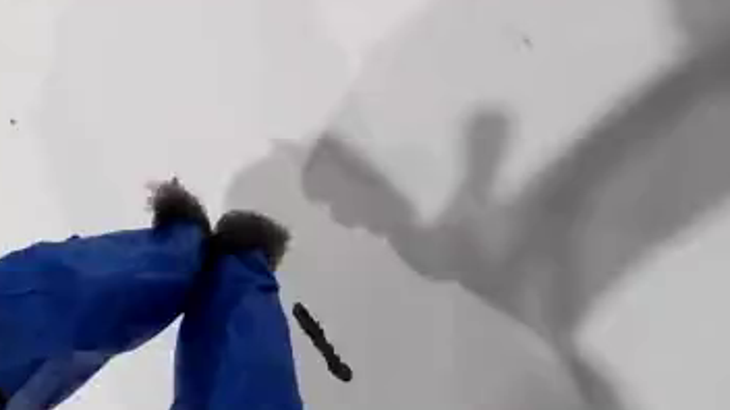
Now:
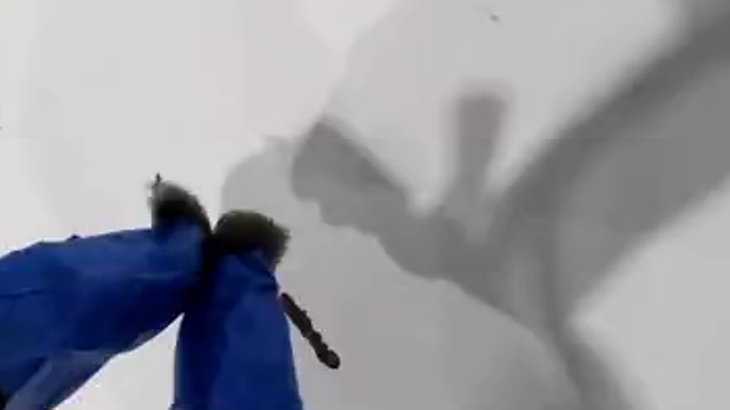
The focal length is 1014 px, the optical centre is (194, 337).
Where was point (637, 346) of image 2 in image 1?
[651, 370]
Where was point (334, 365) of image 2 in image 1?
[347, 378]
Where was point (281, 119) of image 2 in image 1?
[299, 125]
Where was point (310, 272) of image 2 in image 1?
[322, 280]
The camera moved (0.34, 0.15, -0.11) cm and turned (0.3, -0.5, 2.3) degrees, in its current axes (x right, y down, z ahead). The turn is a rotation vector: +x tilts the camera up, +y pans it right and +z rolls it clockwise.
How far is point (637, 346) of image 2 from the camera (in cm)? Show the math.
In image 1: (651, 370)
Lens distortion: small
Corrected for the turn = (651, 370) rotated by (-0.3, 0.5, -2.3) degrees = (663, 357)
Shift in x = 663 − 637 = 26 px
Pixels from centre = 663 − 194 = 469 px
Depth = (focal length × move right − pixels from centre × move ahead) / shift = (1014 × 0.34 − 469 × (-0.11)) / 26 = (344.76 − (-51.59)) / 26 = 396.35 / 26 = 15.2 cm
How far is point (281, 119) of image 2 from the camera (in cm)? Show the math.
In image 1: (299, 125)
Lens distortion: small
Corrected for the turn = (299, 125) rotated by (-0.3, 0.5, -2.3) degrees = (299, 126)
Shift in x = 299 − 281 = 18 px
Pixels from centre = 299 − 194 = 105 px
Depth = (focal length × move right − pixels from centre × move ahead) / shift = (1014 × 0.34 − 105 × (-0.11)) / 18 = (344.76 − (-11.55)) / 18 = 356.31 / 18 = 19.8 cm
